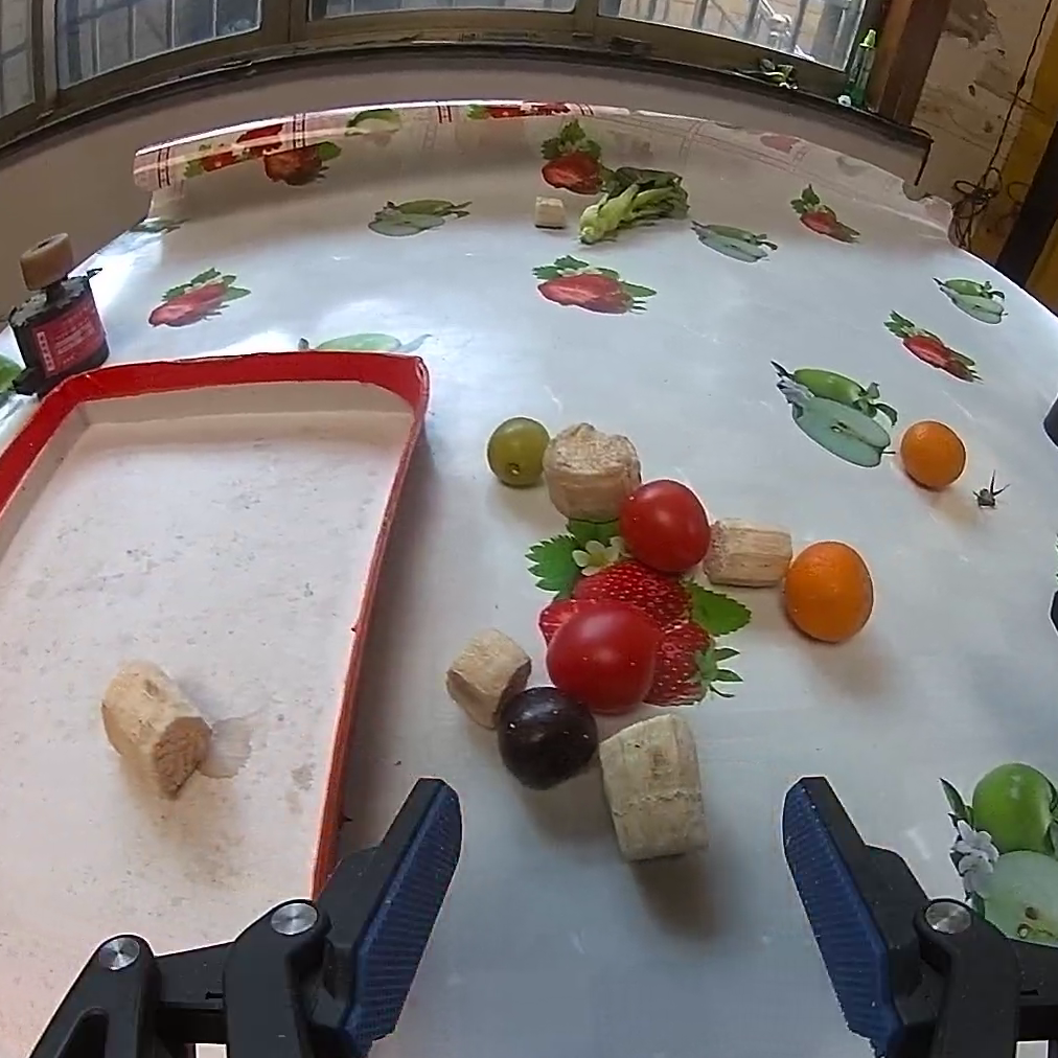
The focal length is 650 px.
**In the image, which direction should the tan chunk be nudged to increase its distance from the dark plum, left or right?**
Left

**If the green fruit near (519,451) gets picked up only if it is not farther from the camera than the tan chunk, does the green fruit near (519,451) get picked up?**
No

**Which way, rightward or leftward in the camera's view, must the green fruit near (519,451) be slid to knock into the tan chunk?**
Leftward

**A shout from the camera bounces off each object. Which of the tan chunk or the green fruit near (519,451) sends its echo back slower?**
The green fruit

